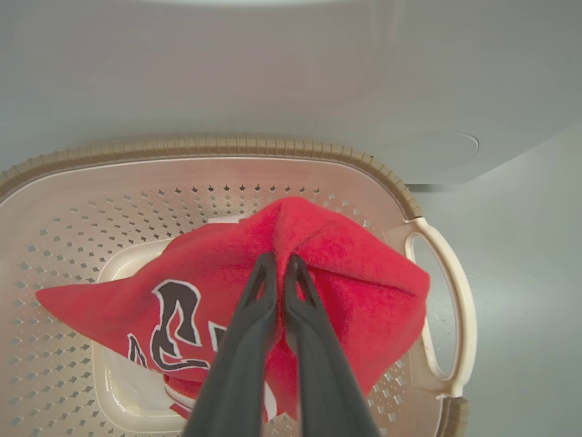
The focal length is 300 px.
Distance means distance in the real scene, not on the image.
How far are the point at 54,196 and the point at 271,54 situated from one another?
174 mm

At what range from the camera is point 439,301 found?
13.69 inches

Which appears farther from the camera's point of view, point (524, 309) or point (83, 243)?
point (524, 309)

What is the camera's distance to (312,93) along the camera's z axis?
0.665 feet

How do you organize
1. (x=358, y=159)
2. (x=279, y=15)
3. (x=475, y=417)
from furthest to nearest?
(x=475, y=417) > (x=358, y=159) > (x=279, y=15)

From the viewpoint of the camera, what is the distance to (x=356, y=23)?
6.05 inches

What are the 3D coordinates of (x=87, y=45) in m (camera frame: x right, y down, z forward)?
(-0.097, -0.083, 0.140)

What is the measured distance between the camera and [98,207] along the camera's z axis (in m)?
0.226

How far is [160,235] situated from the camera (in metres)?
0.273

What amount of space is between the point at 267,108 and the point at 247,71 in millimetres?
37

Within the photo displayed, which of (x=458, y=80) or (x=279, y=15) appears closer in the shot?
(x=279, y=15)

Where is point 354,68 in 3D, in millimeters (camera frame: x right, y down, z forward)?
(39, -92, 186)

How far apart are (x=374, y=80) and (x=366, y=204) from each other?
0.271 feet

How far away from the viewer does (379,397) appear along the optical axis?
0.587ft

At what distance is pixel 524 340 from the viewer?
1.204 ft

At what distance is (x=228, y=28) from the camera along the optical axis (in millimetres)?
145

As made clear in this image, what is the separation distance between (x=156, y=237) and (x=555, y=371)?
0.510m
